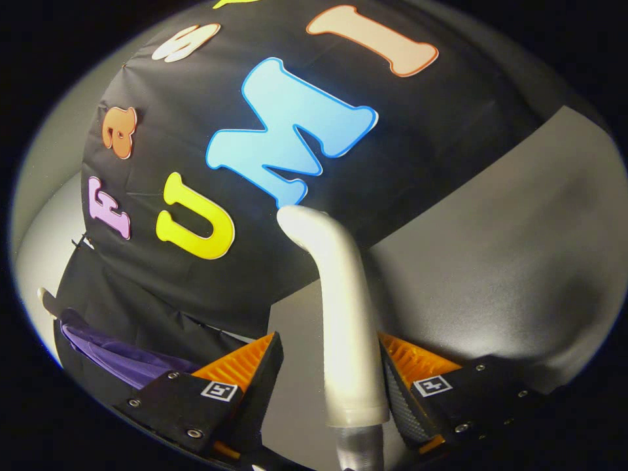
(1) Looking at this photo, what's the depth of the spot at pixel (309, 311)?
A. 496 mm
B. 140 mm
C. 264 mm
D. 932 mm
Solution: C
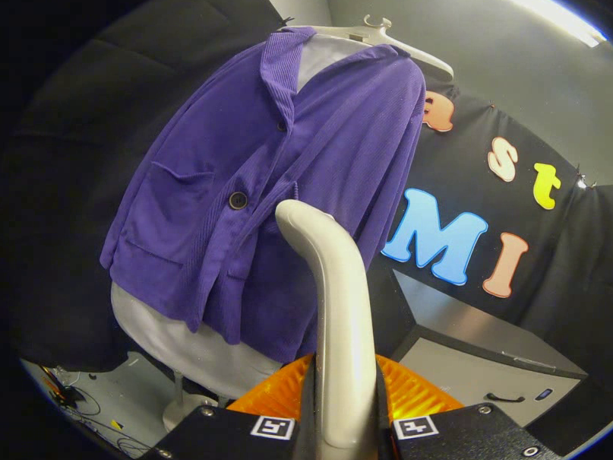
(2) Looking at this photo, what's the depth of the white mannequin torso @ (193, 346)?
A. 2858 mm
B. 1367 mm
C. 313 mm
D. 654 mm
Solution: C
